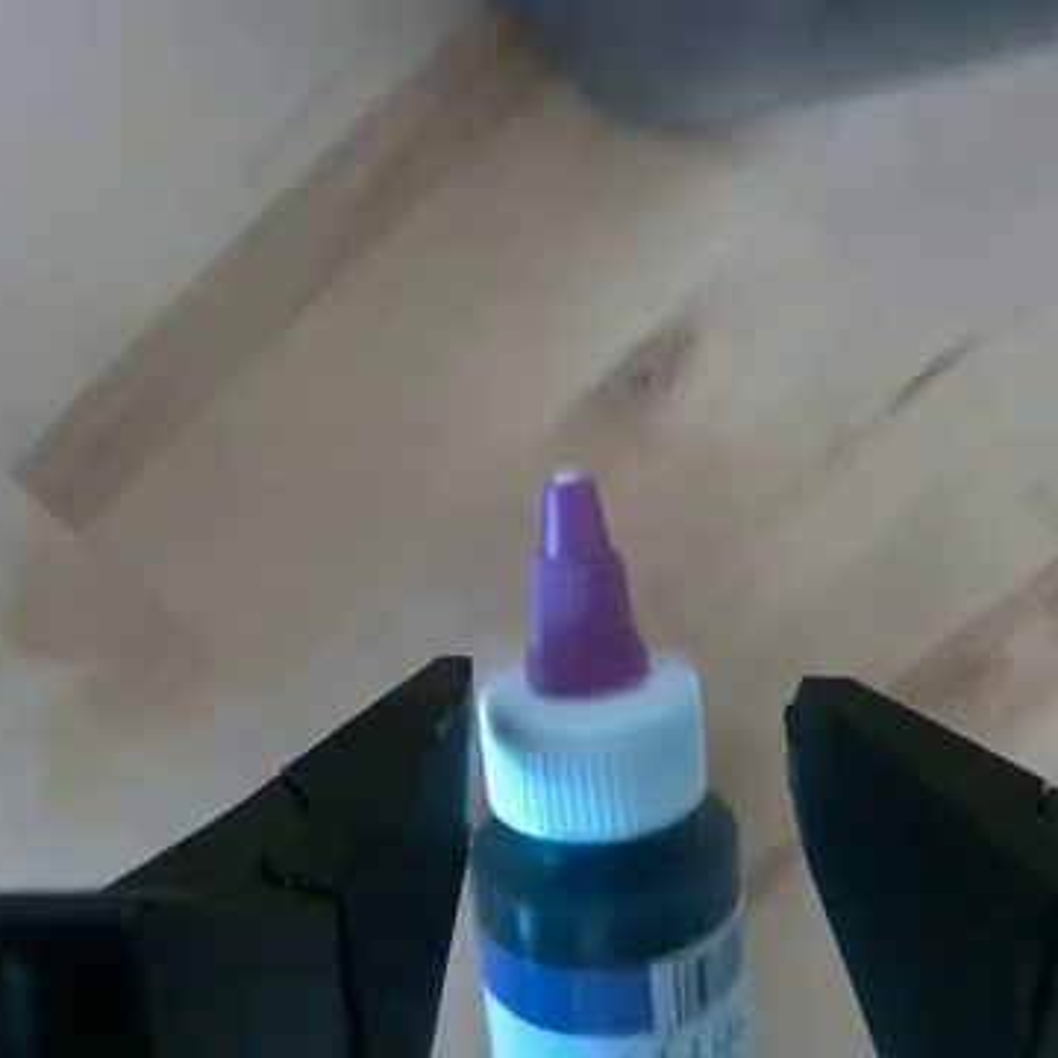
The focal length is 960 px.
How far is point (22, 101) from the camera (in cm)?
11.2
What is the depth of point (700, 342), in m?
0.128
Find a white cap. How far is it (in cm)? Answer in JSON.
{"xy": [592, 759], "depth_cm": 10.0}
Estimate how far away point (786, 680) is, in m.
0.140
